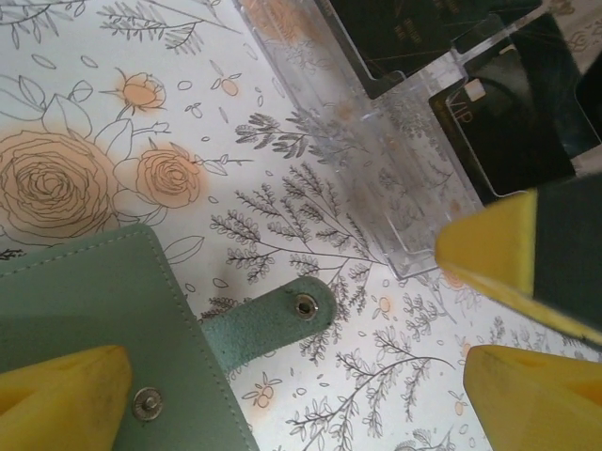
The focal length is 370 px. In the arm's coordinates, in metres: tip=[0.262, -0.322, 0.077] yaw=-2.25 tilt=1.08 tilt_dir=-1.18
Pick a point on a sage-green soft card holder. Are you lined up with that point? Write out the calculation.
Sage-green soft card holder: pixel (103, 288)
Going straight down, the gripper lands at: (232, 368)
Offset right in the picture ≈ -0.043 m
Offset up in the picture ≈ 0.020 m
Picture right, in the arm's axes = (cos(yaw), sin(yaw)) = (cos(-2.25), sin(-2.25)) = (-0.628, -0.778)
Picture up, in the arm's axes = (-sin(yaw), cos(yaw)) = (0.778, -0.628)
Move = offset right × picture right + offset up × picture up = -0.043 × (-0.628, -0.778) + 0.020 × (0.778, -0.628) = (0.043, 0.021) m
Target = tip + move = (0.262, -0.322) + (0.043, 0.021) = (0.305, -0.301) m
Distance to move = √(0.043² + 0.021²) = 0.048 m
Lined up (within 0.02 m)? 0.048 ≥ 0.02, so no
